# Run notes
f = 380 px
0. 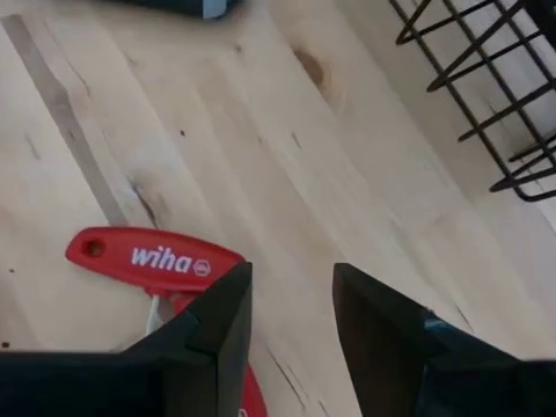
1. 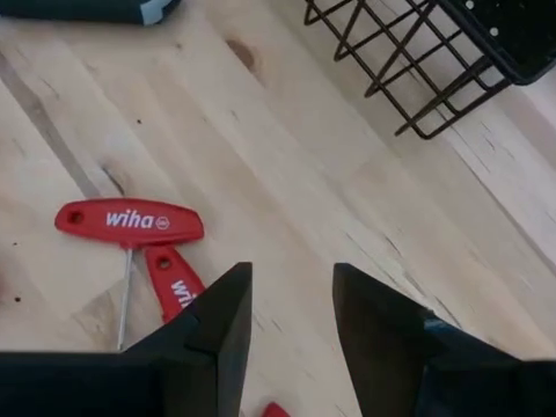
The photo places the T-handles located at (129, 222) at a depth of 0.19 metres.
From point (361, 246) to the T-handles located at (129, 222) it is 0.14 metres.
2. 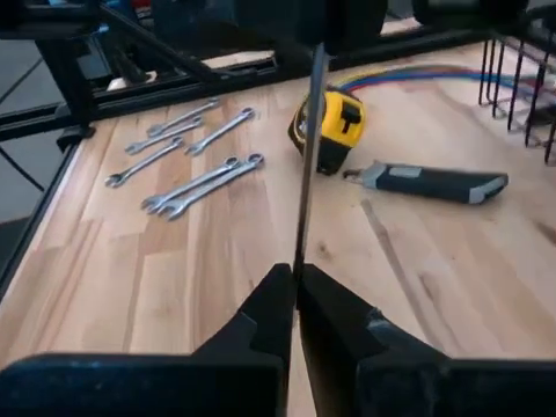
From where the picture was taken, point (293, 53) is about 0.61 metres away.
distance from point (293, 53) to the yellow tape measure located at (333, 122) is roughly 0.28 metres
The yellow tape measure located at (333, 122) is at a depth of 0.39 metres.
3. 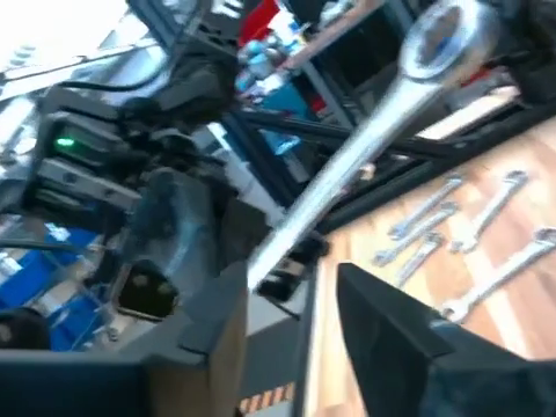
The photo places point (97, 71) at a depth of 4.20 metres.
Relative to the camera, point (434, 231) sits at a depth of 0.45 metres.
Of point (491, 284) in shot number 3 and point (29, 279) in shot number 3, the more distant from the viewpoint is point (29, 279) in shot number 3.
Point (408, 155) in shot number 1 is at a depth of 0.26 metres.
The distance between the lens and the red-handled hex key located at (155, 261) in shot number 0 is 0.15 metres.
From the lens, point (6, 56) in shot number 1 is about 0.22 metres away.
